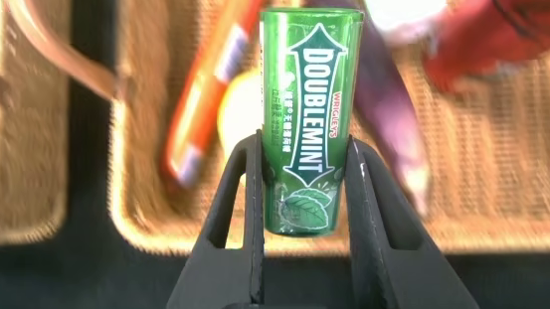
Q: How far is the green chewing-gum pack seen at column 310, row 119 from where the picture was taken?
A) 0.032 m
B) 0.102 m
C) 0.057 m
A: B) 0.102 m
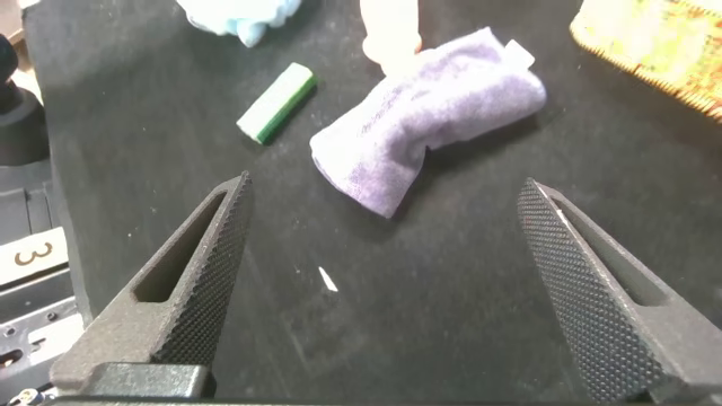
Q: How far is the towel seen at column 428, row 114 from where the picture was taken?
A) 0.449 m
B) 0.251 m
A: B) 0.251 m
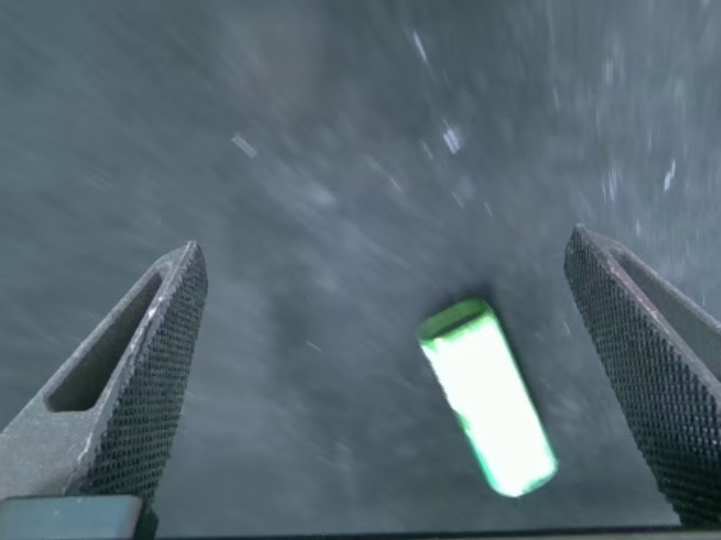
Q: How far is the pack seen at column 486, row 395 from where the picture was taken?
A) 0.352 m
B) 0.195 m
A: B) 0.195 m
